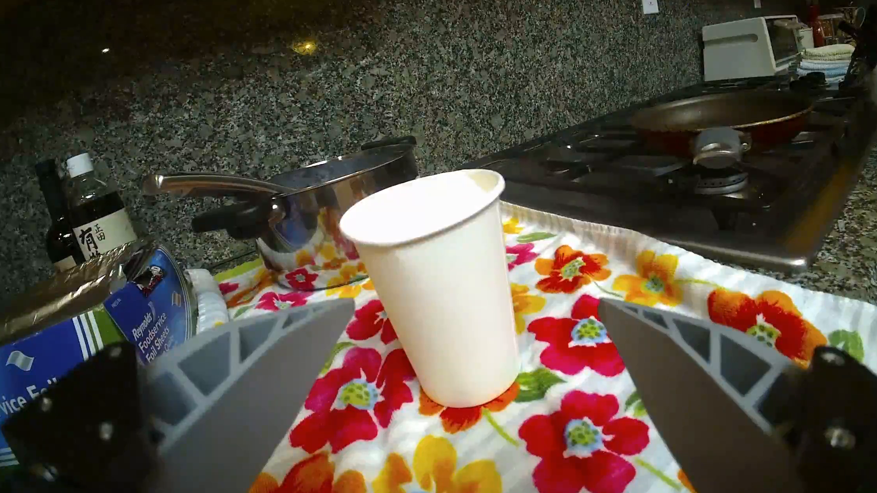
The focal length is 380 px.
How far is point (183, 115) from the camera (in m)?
0.480
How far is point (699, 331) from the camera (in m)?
0.079
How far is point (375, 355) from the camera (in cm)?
24.5
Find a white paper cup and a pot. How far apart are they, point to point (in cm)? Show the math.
White paper cup: at (428, 236), depth ≈ 14.8 cm
Pot: at (710, 130), depth ≈ 31.6 cm
Offset in the image plane ≈ 23.7 cm
Depth offset = 31.6 - 14.8 = 16.8 cm
Total distance = sqrt(offset in the image plane^2 + depth offset^2) = sqrt(23.7^2 + 16.8^2) = 29.1 cm
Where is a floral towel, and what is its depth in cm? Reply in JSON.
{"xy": [553, 484], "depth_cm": 13.9}
